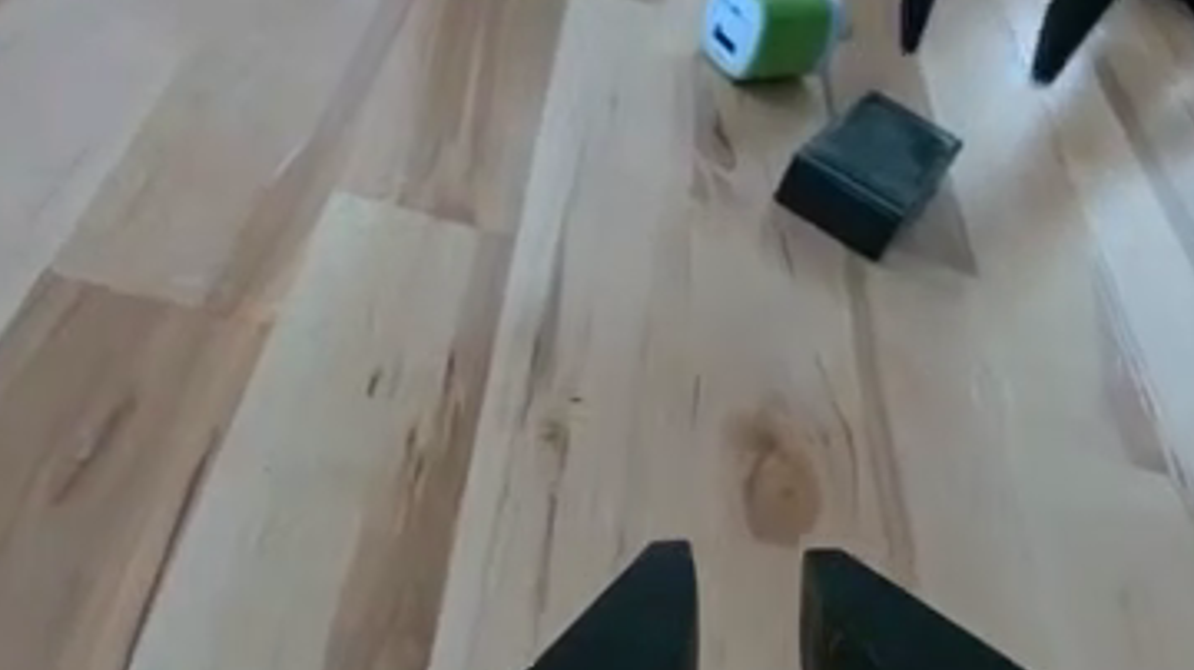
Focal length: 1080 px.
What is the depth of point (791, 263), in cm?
28.9
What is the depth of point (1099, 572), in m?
0.25
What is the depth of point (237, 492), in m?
0.19
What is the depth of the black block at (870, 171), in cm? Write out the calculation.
Actual size ≈ 3.7 cm
Edge pixels: (814, 136), (923, 205)
Size in pixels = sqrt((923 - 814)^2 + (205 - 136)^2) = 129 px
Distance from the camera = focal length * actual size / size in pixels = 1080 * 3.7 / 129 = 31.0 cm
